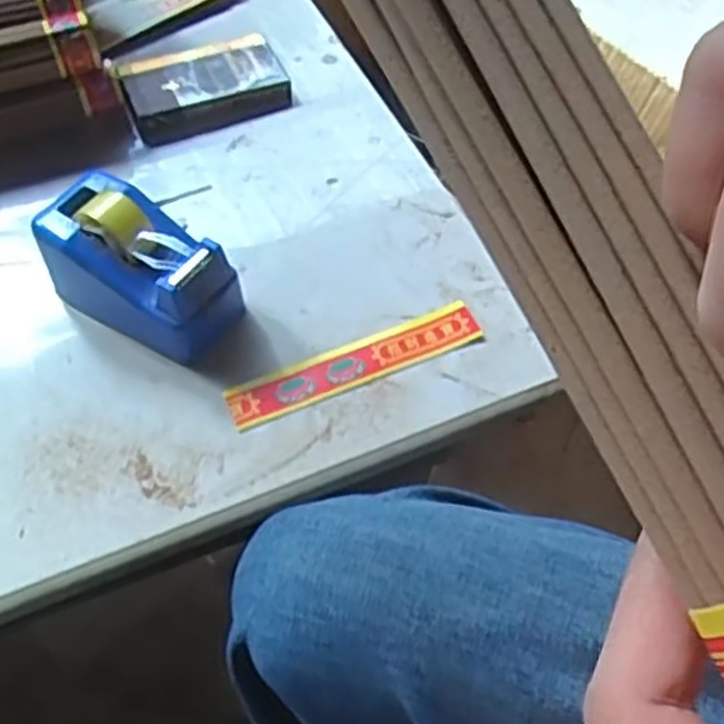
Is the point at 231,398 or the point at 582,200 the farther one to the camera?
the point at 231,398

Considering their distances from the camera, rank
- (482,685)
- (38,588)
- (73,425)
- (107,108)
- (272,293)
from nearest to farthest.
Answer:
(482,685)
(38,588)
(73,425)
(272,293)
(107,108)

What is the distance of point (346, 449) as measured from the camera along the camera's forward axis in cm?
40.3

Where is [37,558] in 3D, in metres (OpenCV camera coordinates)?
(-0.144, 0.087, 0.371)

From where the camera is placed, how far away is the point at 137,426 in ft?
1.34

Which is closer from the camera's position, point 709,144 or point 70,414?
point 709,144

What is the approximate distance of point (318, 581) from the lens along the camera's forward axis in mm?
348

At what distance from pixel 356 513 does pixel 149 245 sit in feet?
0.55

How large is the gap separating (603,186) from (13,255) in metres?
0.41

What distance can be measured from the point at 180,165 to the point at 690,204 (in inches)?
17.05

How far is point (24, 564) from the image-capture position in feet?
1.21

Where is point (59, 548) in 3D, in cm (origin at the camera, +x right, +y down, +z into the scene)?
(-13.5, 8.3, 37.4)

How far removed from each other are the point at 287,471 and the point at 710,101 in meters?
0.31

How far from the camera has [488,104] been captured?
0.436ft

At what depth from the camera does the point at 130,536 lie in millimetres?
378

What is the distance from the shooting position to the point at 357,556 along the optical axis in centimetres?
35.2

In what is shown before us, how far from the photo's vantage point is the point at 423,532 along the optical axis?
0.36 meters

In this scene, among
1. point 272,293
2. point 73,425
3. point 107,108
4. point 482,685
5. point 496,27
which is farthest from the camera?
point 107,108

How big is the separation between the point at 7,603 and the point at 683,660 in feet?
1.03

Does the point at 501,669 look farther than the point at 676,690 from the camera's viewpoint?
Yes

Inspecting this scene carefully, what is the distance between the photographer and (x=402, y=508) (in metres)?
0.37

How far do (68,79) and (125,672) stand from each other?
513mm

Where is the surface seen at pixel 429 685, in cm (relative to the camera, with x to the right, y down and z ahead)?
(2.6, 12.7, 33.0)
